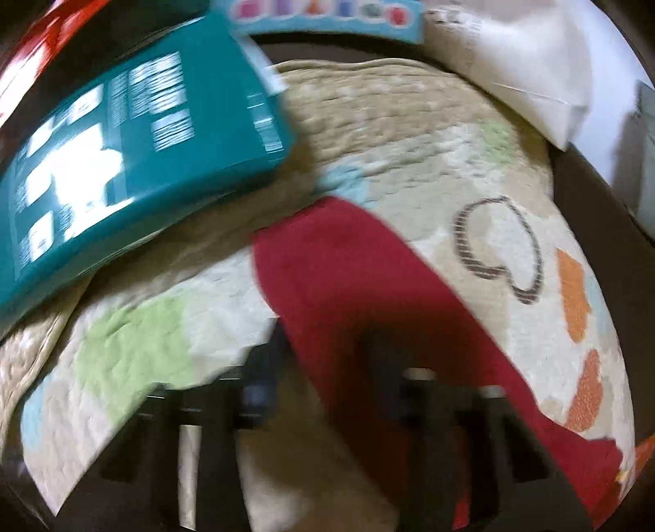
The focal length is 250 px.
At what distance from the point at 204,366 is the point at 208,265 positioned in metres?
0.053

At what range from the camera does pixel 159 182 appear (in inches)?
3.06

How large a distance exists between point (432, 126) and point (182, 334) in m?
0.259

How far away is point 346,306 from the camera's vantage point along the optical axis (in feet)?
0.403

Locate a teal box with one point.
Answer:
[122,163]

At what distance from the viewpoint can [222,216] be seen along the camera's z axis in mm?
135

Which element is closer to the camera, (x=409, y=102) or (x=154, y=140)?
(x=154, y=140)

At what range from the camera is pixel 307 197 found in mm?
159

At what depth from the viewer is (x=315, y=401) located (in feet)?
0.340

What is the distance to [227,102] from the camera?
0.285 feet

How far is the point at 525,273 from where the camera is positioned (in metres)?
0.164

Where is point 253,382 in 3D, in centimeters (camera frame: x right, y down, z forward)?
(-2.3, 3.8, 7.5)

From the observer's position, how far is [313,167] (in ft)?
0.519

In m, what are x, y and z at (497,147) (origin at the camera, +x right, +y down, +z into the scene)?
(0.231, -0.162, 0.250)

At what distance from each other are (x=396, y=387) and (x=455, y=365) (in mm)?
62

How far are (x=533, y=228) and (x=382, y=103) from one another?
0.636 feet

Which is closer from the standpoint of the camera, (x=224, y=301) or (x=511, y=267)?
(x=224, y=301)

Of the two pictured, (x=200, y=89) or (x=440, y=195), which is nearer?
(x=200, y=89)
